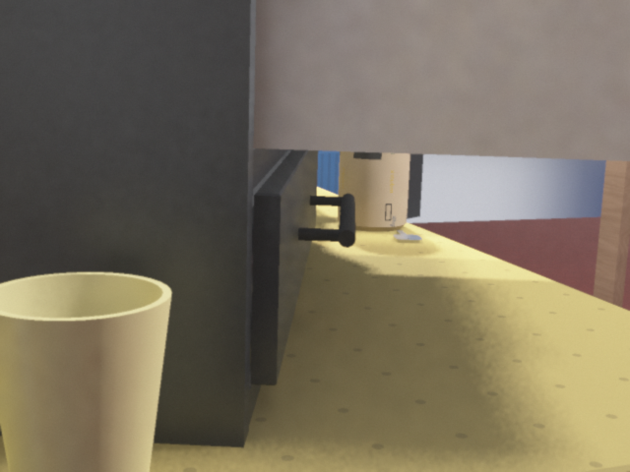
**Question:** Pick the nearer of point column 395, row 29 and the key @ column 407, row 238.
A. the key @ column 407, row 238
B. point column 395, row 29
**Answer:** B

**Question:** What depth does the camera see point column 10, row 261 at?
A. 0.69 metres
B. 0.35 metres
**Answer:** B

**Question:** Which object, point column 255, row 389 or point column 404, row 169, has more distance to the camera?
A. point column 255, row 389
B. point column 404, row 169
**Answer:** B

